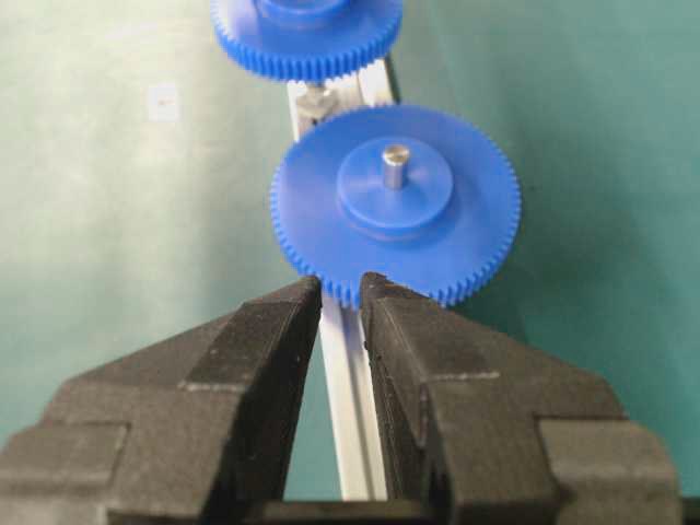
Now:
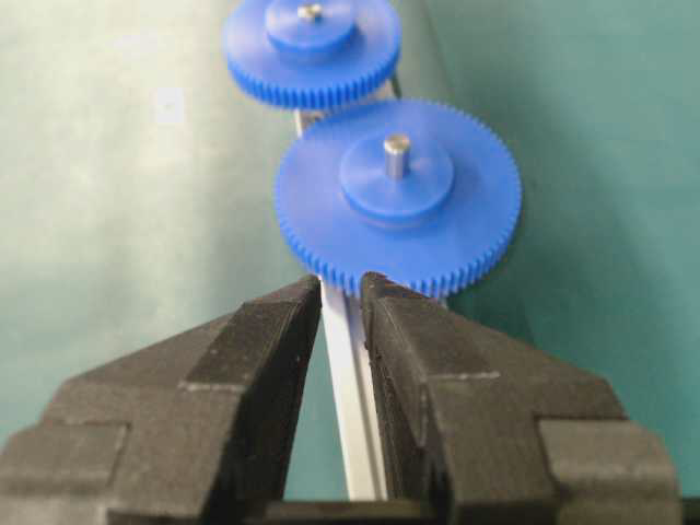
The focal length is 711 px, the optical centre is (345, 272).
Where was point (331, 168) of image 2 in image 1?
[329, 176]
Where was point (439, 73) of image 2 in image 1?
[437, 73]
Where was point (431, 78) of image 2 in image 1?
[429, 77]
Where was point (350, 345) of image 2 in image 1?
[345, 353]
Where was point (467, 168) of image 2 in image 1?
[466, 178]
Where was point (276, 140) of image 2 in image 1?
[271, 140]
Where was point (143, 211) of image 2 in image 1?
[137, 212]
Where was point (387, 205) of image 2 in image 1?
[386, 216]
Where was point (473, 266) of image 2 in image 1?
[470, 280]
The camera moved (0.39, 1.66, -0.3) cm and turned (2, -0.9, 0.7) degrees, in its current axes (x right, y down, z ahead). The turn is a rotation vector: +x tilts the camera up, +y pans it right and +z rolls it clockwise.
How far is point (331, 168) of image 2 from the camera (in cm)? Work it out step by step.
In image 1: (329, 176)
Lens distortion: small
With the camera's turn undone = (329, 176) rotated by (-2, 0.9, -0.7) degrees = (339, 201)
Shift in y = 201 - 168 = 33 px
Pixels from centre = 201 - 272 = -71 px
Depth = (focal length * move down - pixels from centre * move ahead) / shift = (711 * 1.66 - (-71) * (-0.3)) / 33 = (1180.26 - 21.3) / 33 = 1158.96 / 33 = 35.1 cm
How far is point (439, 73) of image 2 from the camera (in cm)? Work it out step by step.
In image 1: (437, 73)
Lens distortion: small
With the camera's turn undone = (437, 73) rotated by (-2, 0.9, -0.7) degrees = (445, 98)
Shift in y = 98 - 73 = 25 px
Pixels from centre = 98 - 272 = -174 px
Depth = (focal length * move down - pixels from centre * move ahead) / shift = (711 * 1.66 - (-174) * (-0.3)) / 25 = (1180.26 - 52.2) / 25 = 1128.06 / 25 = 45.1 cm
